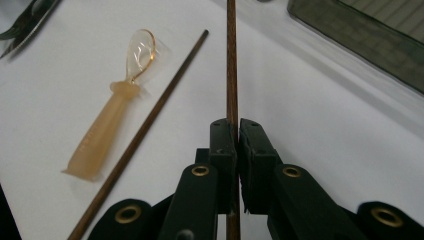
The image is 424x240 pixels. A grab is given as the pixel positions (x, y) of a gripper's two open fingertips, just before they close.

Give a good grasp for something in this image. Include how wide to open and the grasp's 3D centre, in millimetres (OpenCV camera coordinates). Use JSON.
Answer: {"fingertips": [[90, 119], [128, 129]], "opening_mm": 34, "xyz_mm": [-78, 3, 164]}

